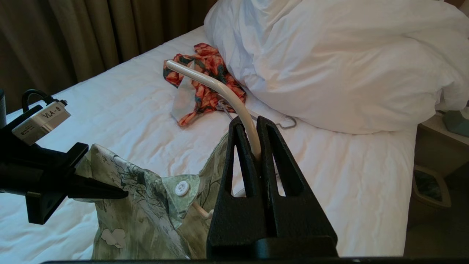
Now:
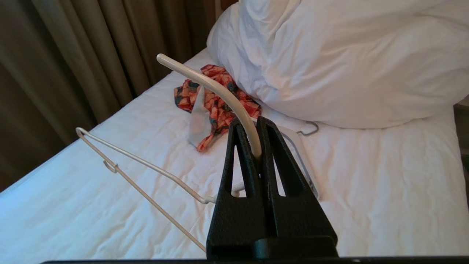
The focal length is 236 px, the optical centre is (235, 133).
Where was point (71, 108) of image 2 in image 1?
[51, 60]
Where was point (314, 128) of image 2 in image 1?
[292, 123]
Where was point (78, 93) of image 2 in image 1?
[61, 46]
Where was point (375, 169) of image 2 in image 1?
[339, 170]
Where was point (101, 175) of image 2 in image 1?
[78, 133]
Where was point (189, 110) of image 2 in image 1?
[176, 85]
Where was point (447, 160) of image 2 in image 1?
[401, 171]
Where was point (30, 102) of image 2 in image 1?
[5, 45]
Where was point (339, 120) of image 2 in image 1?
[316, 120]
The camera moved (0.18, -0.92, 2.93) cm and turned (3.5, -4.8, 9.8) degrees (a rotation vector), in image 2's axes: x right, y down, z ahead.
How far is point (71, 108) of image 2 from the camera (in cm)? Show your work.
In image 1: (51, 60)
Lens distortion: small
Corrected for the turn = (51, 60) rotated by (-3.5, 4.8, -9.8) degrees = (75, 108)
Shift in x = 75 - 71 = 4 px, too small to triangulate
Depth by eye ≈ 147.1 cm
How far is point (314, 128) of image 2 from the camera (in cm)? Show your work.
In image 1: (292, 123)
Lens distortion: small
Corrected for the turn = (292, 123) rotated by (-3.5, 4.8, -9.8) degrees = (312, 126)
Shift in x = 312 - 314 = -2 px, too small to triangulate
Depth by eye ≈ 82.7 cm
